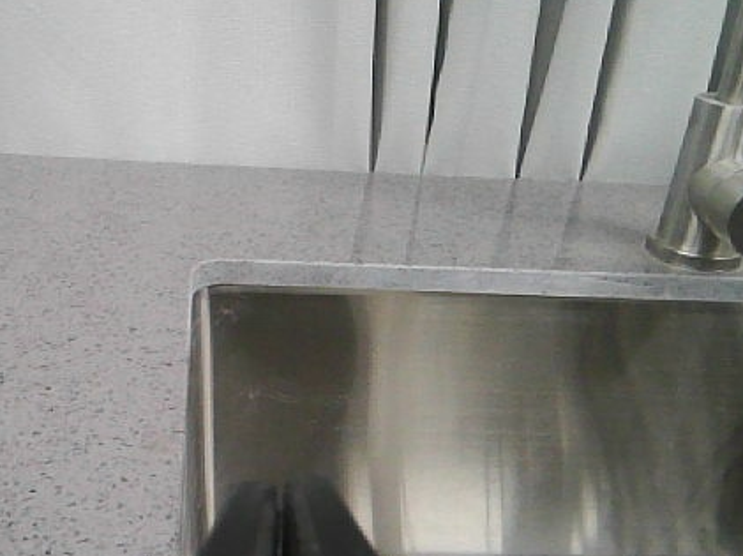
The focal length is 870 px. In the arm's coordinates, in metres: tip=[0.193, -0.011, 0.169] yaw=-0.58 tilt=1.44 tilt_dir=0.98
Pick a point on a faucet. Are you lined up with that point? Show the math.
Faucet: pixel (738, 203)
Spot straight below the gripper: below the image
Gap right in the image ≈ 0.242 m
Gap up in the image ≈ 0.321 m
Image right, in the arm's axes = (cos(yaw), sin(yaw)) = (cos(-0.58), sin(-0.58)) = (0.836, -0.548)
Image up, in the arm's axes = (-sin(yaw), cos(yaw)) = (0.548, 0.836)
Move = gap right · image right + gap up · image up = 0.242 · (0.836, -0.548) + 0.321 · (0.548, 0.836) = (0.378, 0.136) m
Target = tip + move = (0.193, -0.011) + (0.378, 0.136) = (0.571, 0.125) m
Distance to move = √(0.378² + 0.136²) = 0.402 m
Lined up (within 0.02 m)? 0.402 ≥ 0.02, so no
